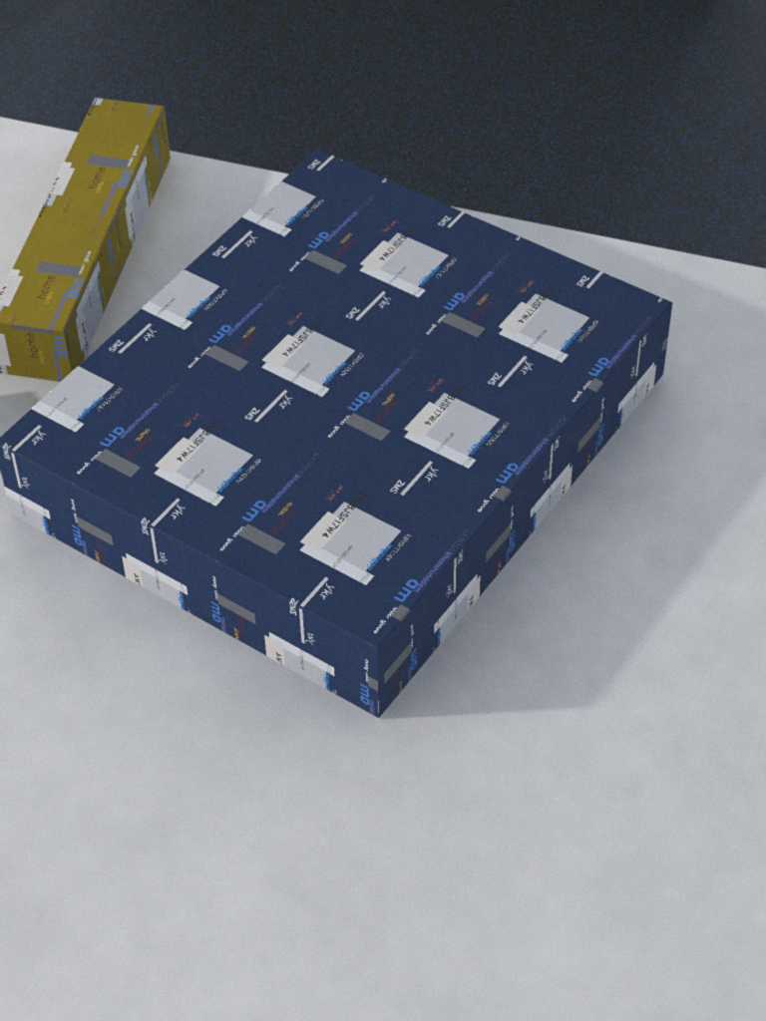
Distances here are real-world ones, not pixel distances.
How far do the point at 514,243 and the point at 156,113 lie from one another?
0.241m

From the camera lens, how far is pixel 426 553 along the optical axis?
910 millimetres

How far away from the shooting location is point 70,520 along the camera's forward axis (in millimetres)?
967

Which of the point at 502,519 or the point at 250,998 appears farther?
the point at 502,519

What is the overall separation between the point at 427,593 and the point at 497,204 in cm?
157.3

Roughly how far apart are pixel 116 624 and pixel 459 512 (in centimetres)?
17.5

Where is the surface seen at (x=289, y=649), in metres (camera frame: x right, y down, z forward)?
(-0.043, 0.065, 0.922)

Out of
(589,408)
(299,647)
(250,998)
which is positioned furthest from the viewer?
(589,408)

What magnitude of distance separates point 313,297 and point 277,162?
1487 millimetres

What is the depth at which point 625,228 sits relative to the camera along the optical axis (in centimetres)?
238.1

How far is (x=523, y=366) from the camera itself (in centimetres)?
98.9

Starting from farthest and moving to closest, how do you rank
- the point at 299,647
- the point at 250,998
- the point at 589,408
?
1. the point at 589,408
2. the point at 299,647
3. the point at 250,998

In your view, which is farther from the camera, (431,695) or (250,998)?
(431,695)

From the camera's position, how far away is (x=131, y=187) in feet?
3.650

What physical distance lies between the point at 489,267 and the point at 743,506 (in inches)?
7.13

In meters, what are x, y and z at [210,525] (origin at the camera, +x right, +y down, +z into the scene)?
(-0.080, 0.007, 0.923)

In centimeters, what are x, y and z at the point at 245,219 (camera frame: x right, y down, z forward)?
(-7.4, -15.6, 106.5)

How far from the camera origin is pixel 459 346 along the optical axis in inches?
39.33

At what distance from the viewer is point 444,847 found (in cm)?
87.1

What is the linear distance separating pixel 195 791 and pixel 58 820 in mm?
62

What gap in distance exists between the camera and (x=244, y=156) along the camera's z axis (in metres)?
2.481

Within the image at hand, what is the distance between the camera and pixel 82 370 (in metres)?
0.991
